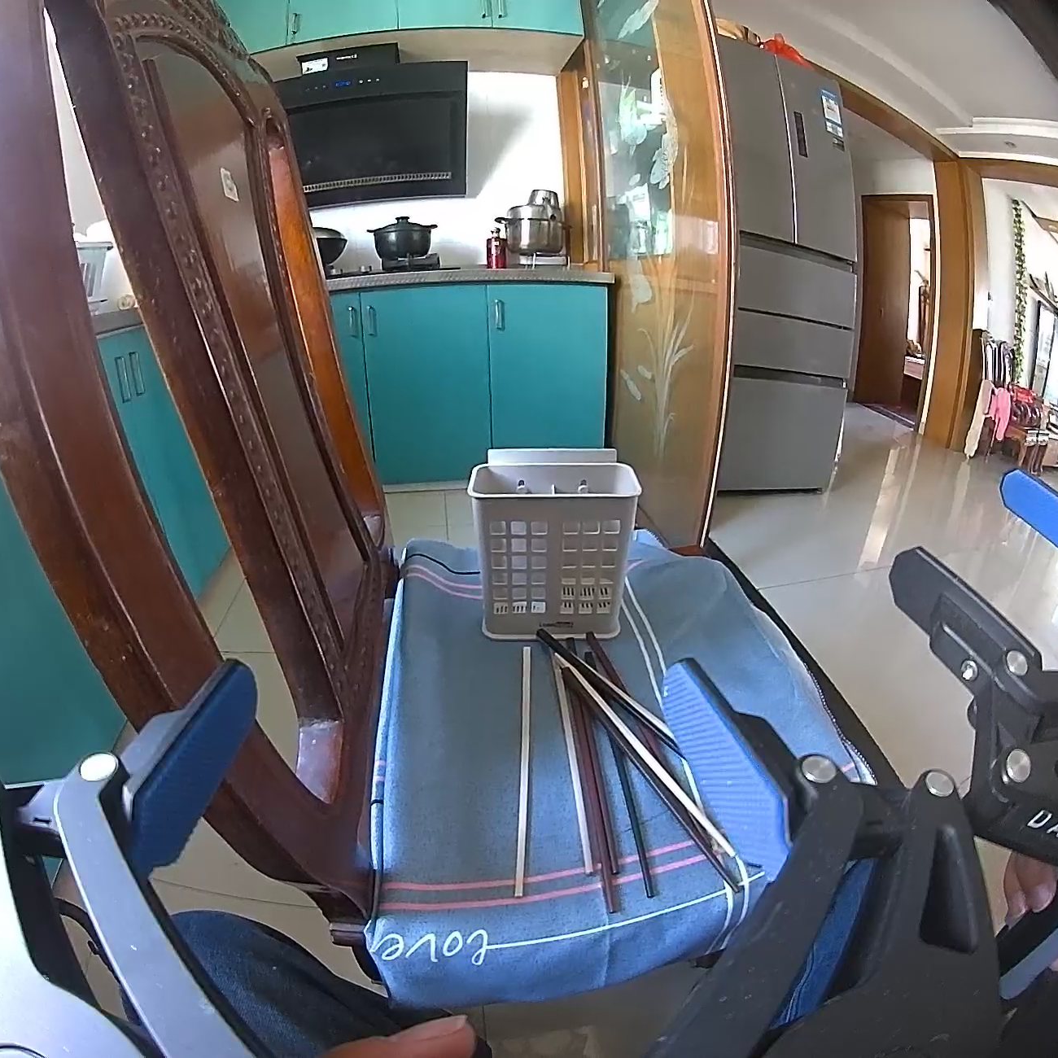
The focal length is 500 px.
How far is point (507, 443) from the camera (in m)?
1.794
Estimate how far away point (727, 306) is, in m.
0.893
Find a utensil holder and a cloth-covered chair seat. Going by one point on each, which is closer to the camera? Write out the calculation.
Utensil holder: at (555, 561), depth ≈ 43.5 cm
Cloth-covered chair seat: at (454, 781), depth ≈ 32.9 cm
Compare the depths: 32.9 < 43.5
Closer to the camera: cloth-covered chair seat
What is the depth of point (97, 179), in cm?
13.8
